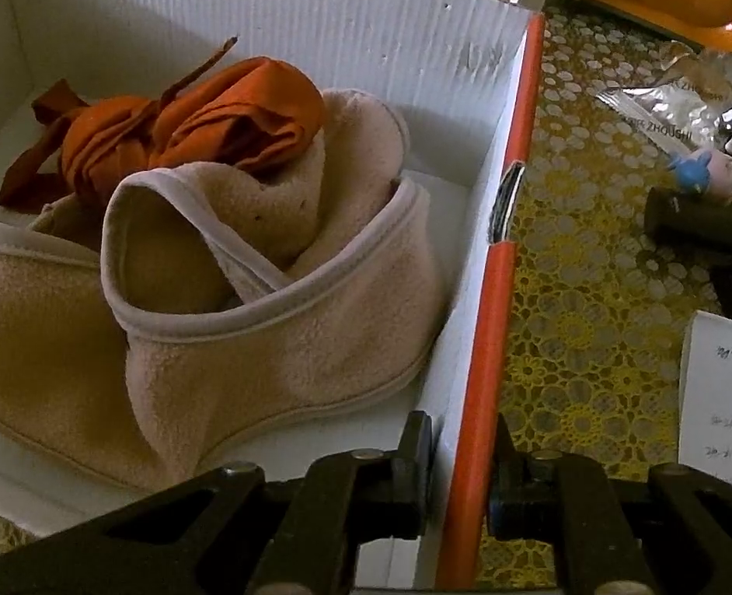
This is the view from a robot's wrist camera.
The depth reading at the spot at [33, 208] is 24.8cm.
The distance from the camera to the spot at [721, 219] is 26.5cm.
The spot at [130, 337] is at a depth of 17.1cm.
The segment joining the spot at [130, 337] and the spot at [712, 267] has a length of 28.3cm.
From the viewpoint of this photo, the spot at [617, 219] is 29.1cm away.
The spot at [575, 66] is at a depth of 35.9cm.
